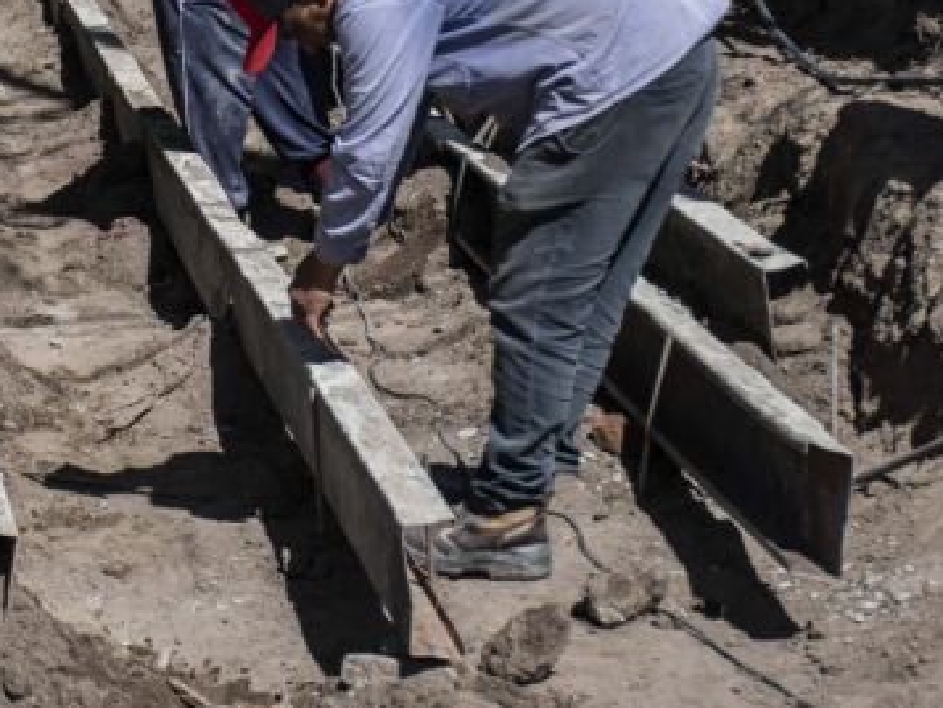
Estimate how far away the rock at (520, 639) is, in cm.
450.0
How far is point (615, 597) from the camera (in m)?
4.80
